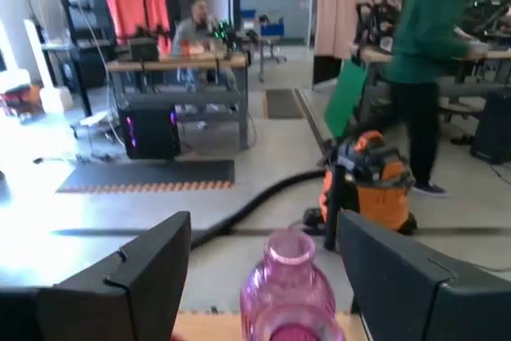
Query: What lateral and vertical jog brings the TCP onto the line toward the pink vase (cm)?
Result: Right 1.8 cm, down 7.5 cm
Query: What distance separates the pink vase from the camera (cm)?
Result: Approximately 17.7 cm
